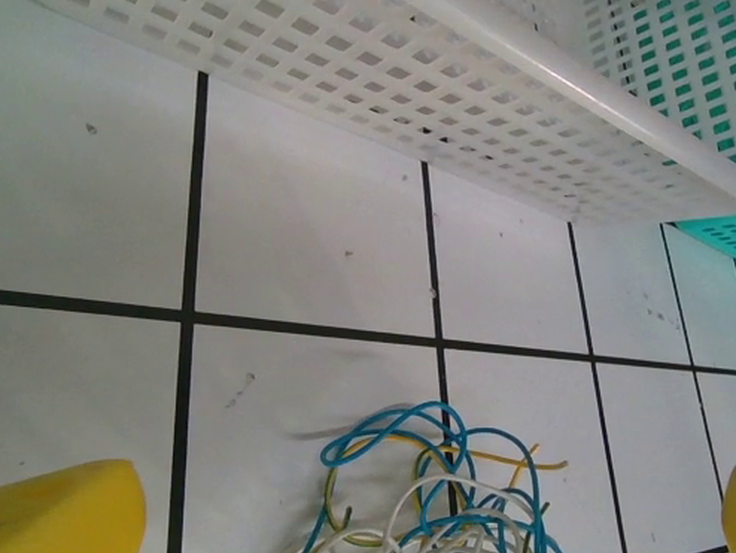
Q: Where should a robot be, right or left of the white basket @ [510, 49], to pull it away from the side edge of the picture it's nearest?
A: left
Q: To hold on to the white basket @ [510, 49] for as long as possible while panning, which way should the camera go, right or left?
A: right
